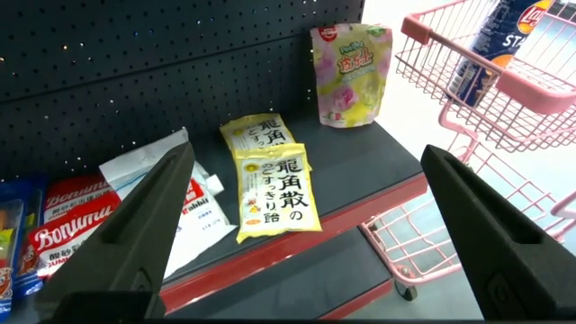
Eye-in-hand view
From this vantage point, how far off is the spot at pixel x=227, y=20?
a: 2235mm
b: 1061mm
c: 503mm
d: 239mm
c
Assess if the spot at pixel x=373, y=286 is at a larger distance from the camera than the spot at pixel x=240, y=26.
a: No
b: Yes
b
Tell me the distance from the camera to the spot at pixel x=389, y=62.
a: 1043mm
b: 601mm
c: 1807mm
d: 3133mm
b
